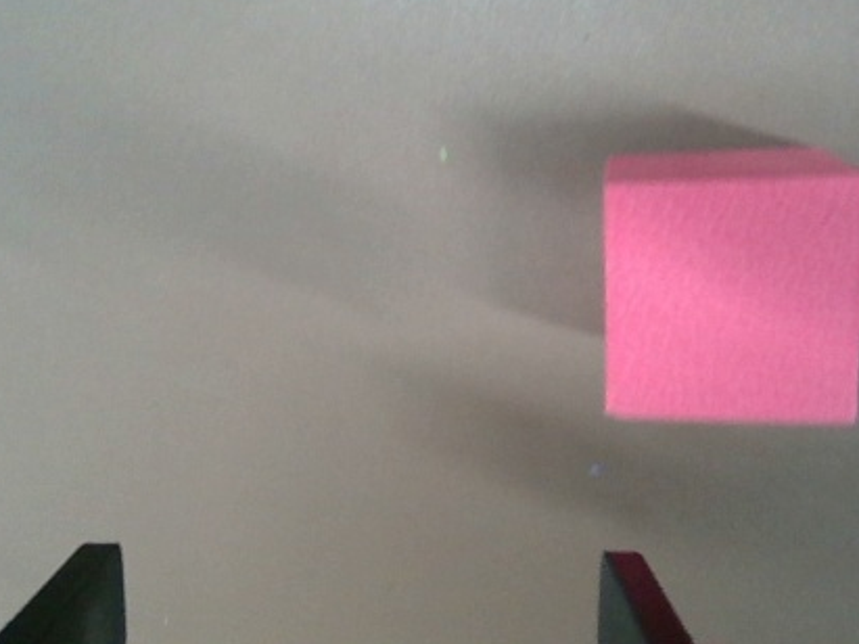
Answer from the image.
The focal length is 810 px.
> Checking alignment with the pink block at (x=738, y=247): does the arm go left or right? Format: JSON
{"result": "right"}
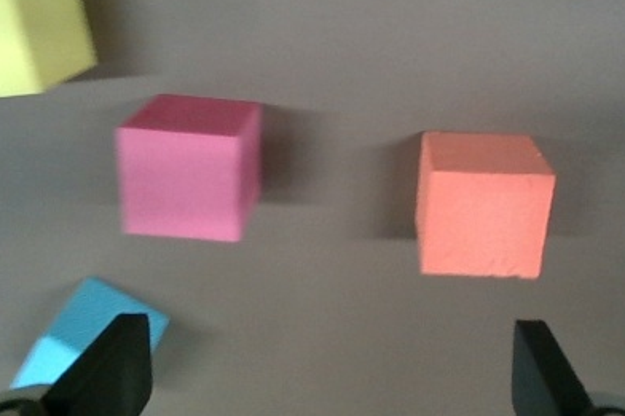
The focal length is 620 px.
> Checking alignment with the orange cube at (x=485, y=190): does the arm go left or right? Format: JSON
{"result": "right"}
